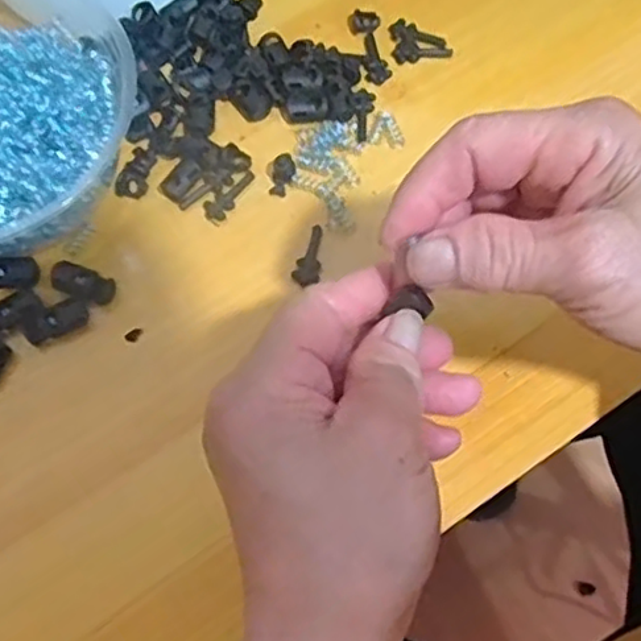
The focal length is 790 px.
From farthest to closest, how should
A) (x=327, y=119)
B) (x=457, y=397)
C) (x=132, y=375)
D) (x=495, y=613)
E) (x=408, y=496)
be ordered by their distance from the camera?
(x=495, y=613), (x=327, y=119), (x=132, y=375), (x=457, y=397), (x=408, y=496)

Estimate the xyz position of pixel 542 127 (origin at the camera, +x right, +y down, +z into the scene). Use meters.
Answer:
(0.065, -0.057, 0.229)

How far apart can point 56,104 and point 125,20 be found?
2.66 inches

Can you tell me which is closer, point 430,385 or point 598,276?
point 598,276

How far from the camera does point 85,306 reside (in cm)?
35.5

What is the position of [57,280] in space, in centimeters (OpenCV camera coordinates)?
(-11.8, -1.8, 35.7)

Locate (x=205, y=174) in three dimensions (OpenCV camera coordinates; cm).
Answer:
(-5.5, -6.9, 37.5)

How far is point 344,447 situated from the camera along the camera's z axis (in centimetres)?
21.1

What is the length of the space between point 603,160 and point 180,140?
21.9 cm

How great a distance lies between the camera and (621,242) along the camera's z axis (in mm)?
217

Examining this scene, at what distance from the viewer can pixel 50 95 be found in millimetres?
354

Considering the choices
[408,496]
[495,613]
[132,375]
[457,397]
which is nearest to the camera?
[408,496]

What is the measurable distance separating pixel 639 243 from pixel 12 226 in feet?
0.778

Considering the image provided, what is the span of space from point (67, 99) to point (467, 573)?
2.075 feet

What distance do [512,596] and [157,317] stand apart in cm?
58.9

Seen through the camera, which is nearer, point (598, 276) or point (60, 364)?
point (598, 276)

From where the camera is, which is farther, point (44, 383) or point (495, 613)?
point (495, 613)

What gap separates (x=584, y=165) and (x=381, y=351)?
81 millimetres

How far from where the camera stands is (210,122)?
1.254ft

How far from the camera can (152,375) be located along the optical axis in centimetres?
34.9

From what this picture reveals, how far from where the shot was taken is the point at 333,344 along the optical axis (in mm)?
245

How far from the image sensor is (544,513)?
32.72 inches

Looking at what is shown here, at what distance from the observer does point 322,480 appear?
0.207 m
